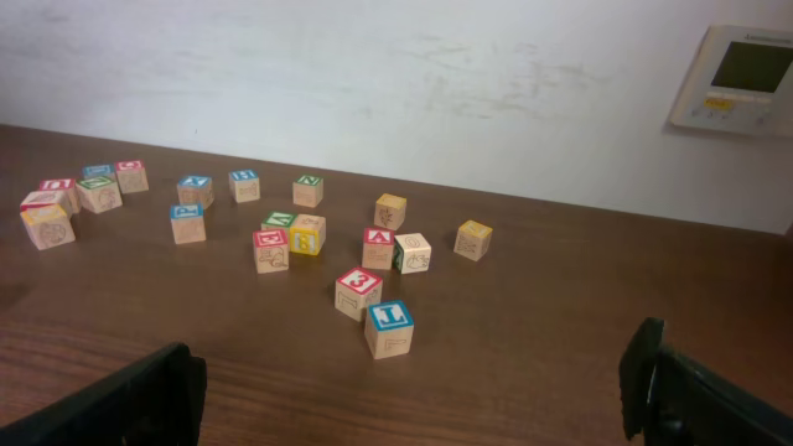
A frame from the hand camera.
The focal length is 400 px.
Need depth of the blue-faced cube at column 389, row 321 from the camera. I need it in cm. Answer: 31.1 centimeters
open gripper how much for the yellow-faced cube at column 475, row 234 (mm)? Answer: 36 millimeters
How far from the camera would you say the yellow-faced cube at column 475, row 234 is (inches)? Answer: 17.5 inches
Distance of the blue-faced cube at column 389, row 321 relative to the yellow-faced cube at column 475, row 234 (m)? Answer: 0.175 meters
